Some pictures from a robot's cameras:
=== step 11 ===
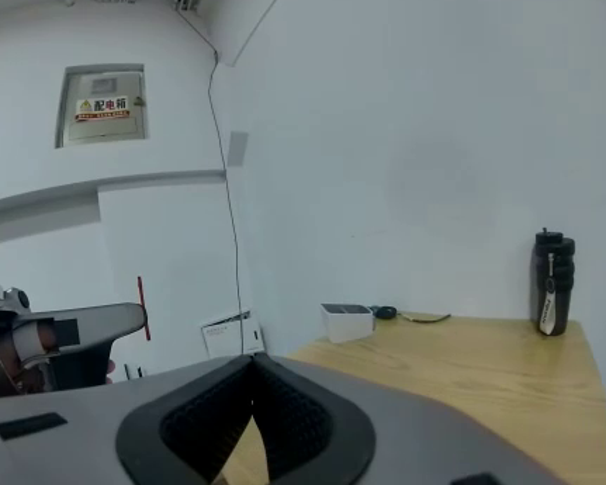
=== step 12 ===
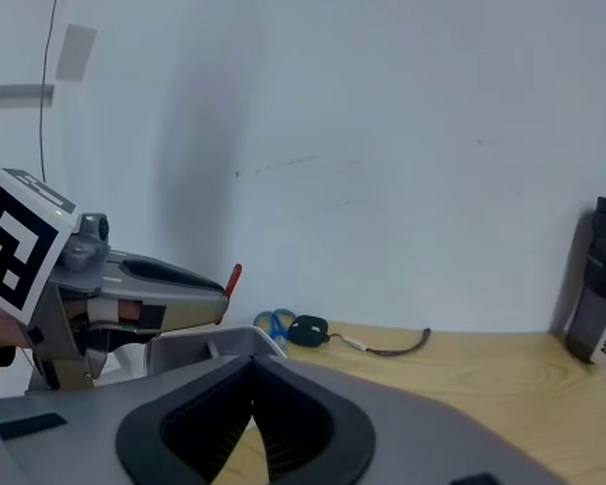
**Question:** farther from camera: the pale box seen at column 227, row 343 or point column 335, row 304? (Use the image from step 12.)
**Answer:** Point column 335, row 304 is farther.

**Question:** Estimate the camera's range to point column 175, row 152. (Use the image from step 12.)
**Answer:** Around 33.9 centimetres.

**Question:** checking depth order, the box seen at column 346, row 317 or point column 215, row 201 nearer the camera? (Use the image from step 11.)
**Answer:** Closer: the box seen at column 346, row 317

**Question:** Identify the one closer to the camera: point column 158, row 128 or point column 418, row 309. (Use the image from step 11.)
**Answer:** That's point column 418, row 309.

